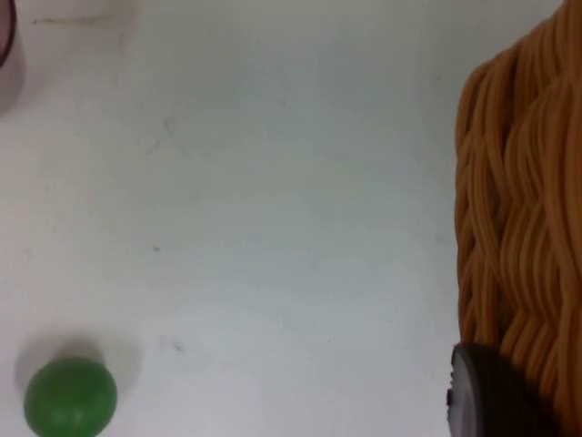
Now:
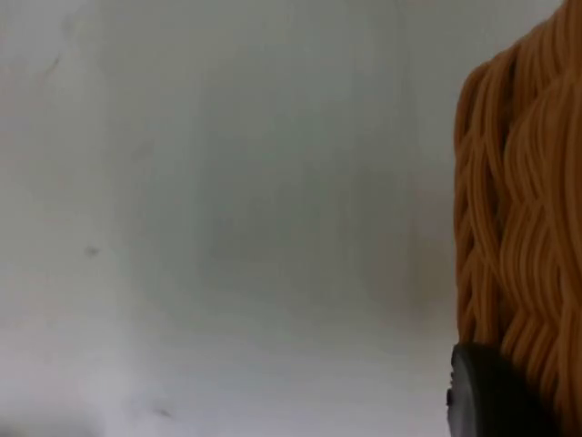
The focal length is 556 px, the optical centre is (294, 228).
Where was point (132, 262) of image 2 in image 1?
[172, 258]
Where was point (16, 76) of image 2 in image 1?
[129, 151]
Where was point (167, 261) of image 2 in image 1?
[192, 261]
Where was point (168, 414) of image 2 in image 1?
[179, 349]
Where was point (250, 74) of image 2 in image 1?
[255, 161]
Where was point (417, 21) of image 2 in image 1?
[364, 140]
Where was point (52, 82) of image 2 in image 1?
[146, 156]
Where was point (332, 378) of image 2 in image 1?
[280, 349]
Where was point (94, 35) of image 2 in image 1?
[172, 133]
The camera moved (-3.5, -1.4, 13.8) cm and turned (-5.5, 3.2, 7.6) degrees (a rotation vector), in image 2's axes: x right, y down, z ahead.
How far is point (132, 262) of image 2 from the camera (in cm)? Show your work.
Match in image 1: (172, 258)
Lens distortion: small
Without the rotation = (172, 258) rotated by (5.5, -3.2, -7.6) degrees = (141, 223)
Parallax in y = 223 − 262 = -39 px
Pixels from centre = 223 − 228 = -5 px
Depth = (focal length × move down − pixels from centre × move ahead) ÷ parallax = (556 × (-1.4) − (-5) × 13.8) ÷ (-39) = (-778.4 − (-69)) ÷ (-39) = -709.4 ÷ (-39) = 18.2 cm
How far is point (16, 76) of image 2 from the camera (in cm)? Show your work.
Match in image 1: (129, 151)
Lens distortion: small
Without the rotation = (129, 151) rotated by (5.5, -3.2, -7.6) degrees = (79, 119)
Parallax in x = 79 − 16 = 63 px
Pixels from centre = 79 − 294 = -215 px
Depth = (focal length × move right − pixels from centre × move ahead) ÷ parallax = (556 × (-3.5) − (-215) × 13.8) ÷ 63 = (-1946 − (-2967)) ÷ 63 = 1021 ÷ 63 = 16.2 cm
